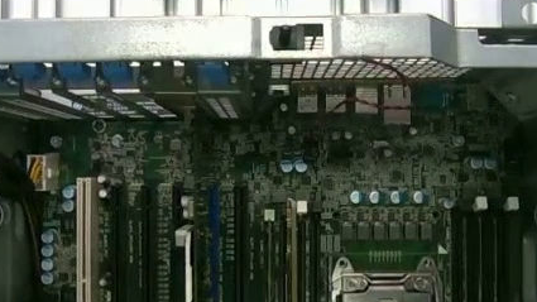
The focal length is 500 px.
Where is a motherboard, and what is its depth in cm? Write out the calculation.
Pixel: (255, 250)
Edges: (42, 278), (498, 236)
Span in pixels = √((498 − 42)² + (278 − 236)²) = 458 px
Physical span ≈ 30.3 cm
Distance from the camera = focal length × physical span / span in pixels = 500 × 30.3 / 458 = 33.1 cm
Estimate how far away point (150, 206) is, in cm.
33.4
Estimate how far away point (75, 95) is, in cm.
24.1
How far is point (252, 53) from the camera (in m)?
0.186
